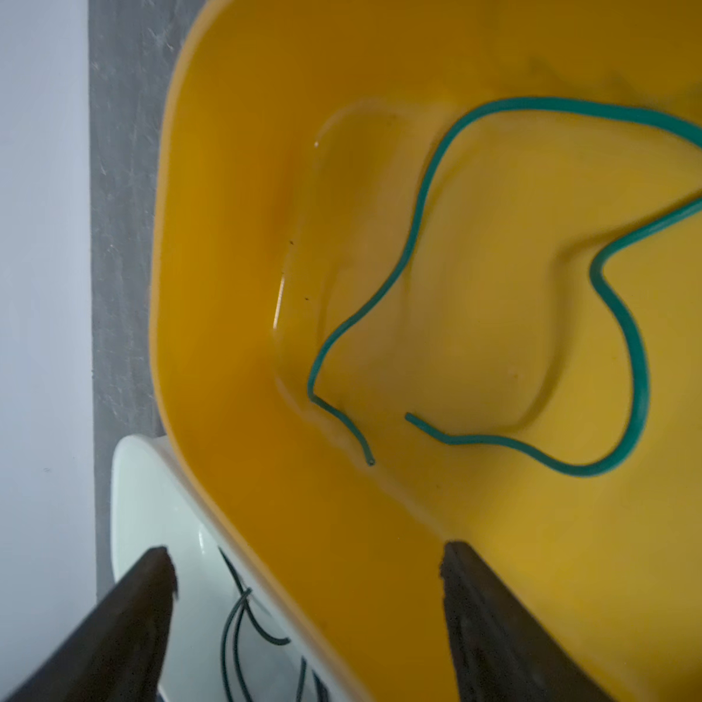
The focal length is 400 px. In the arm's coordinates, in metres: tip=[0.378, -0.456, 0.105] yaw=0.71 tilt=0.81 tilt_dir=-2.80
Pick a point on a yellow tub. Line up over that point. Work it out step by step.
Yellow tub: at (677, 564)
Where the gripper would land: (444, 455)
Offset right in the image ≈ 0.067 m
Offset up in the image ≈ -0.010 m
Image right, in the arm's axes = (cos(yaw), sin(yaw)) = (cos(0.71), sin(0.71)) = (0.758, 0.652)
Image up, in the arm's axes = (-sin(yaw), cos(yaw)) = (-0.652, 0.758)
Move = offset right × image right + offset up × image up = 0.067 × (0.758, 0.652) + (-0.010) × (-0.652, 0.758) = (0.057, 0.036) m
Goal = tip + move = (0.378, -0.456) + (0.057, 0.036) = (0.435, -0.420) m
Distance to move = √(0.057² + 0.036²) = 0.067 m
Lined up before the move (within 0.02 m)? 0.067 ≥ 0.02, so no
